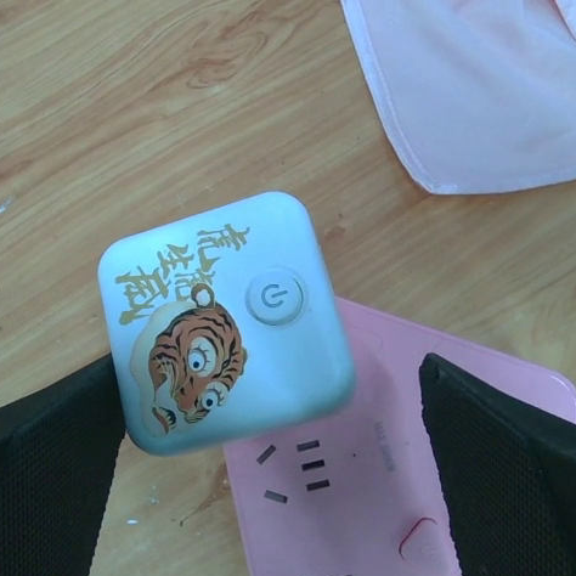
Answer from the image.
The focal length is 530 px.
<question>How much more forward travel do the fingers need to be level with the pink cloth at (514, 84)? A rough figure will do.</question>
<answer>15cm</answer>
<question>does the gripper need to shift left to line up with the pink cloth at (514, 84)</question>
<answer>nope</answer>
